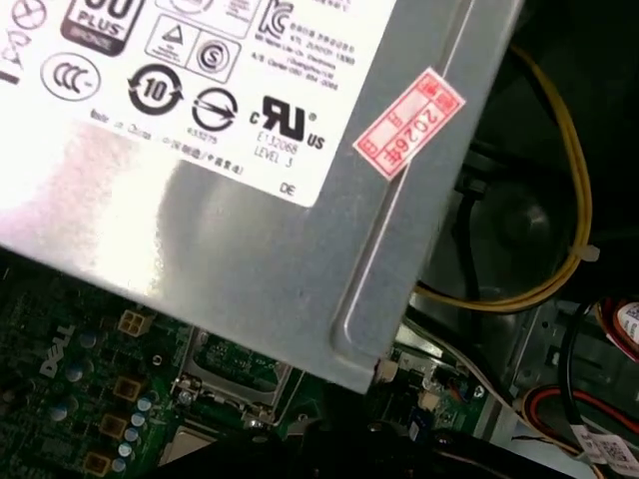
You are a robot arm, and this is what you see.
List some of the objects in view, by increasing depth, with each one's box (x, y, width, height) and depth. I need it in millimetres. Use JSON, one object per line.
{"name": "black cable", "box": [506, 49, 51, 76], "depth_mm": 118}
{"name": "black cable", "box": [557, 302, 63, 177], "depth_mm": 137}
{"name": "yellow cable", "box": [414, 46, 179, 267], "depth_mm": 137}
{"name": "black cable", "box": [522, 384, 117, 50], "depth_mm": 144}
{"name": "red cable", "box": [601, 298, 38, 64], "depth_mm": 146}
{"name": "red cable", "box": [530, 387, 109, 47], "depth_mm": 168}
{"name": "red cable", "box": [530, 388, 27, 49], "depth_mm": 171}
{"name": "green motherboard", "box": [0, 258, 484, 221], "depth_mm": 188}
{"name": "black cable", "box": [404, 305, 110, 99], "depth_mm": 191}
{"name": "black cable", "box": [468, 138, 89, 44], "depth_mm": 202}
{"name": "black cable", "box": [453, 194, 29, 149], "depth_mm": 205}

